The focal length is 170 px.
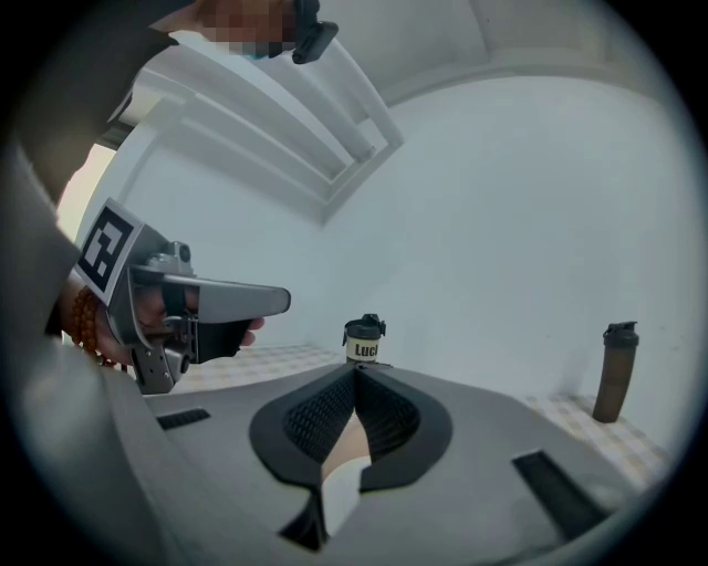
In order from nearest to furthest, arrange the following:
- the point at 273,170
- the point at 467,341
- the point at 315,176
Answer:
the point at 467,341
the point at 273,170
the point at 315,176

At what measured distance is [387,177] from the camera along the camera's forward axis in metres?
0.747

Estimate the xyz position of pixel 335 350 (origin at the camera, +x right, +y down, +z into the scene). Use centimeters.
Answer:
(-9.6, 32.8, 74.7)

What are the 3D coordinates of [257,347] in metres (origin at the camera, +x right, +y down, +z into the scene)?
(-0.430, 0.289, 0.636)

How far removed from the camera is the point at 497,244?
0.434 m

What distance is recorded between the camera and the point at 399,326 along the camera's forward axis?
0.591 meters

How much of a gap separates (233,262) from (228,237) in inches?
4.34

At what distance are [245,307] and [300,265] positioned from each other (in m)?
0.780

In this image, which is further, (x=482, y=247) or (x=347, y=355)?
(x=482, y=247)

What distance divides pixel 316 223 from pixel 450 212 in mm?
716

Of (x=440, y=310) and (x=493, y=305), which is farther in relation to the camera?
(x=440, y=310)

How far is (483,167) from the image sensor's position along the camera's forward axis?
47.5cm

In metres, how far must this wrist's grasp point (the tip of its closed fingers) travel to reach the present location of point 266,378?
0.442

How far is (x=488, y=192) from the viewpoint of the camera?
0.463 meters

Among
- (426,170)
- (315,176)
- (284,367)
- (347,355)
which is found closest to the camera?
(347,355)

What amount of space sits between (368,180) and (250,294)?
90.8cm

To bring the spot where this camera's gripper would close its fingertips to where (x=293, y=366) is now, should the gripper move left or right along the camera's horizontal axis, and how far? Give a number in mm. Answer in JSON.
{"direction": "left", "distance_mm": 211}

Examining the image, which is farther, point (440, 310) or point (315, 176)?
point (315, 176)

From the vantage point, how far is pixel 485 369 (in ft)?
1.297

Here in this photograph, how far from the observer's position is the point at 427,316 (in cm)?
53.8

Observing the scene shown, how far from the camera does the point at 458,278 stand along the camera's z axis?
1.637ft

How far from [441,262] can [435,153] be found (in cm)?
52.9

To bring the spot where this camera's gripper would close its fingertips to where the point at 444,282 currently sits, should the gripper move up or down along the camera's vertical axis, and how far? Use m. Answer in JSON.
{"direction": "up", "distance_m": 0.049}

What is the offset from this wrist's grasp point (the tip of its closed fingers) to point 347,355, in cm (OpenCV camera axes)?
(-1.3, 12.6, 27.7)

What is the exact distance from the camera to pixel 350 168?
93.6cm

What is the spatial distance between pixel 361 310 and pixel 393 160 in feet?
2.519

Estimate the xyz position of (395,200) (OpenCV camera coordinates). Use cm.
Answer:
(17.6, -36.3, 69.8)
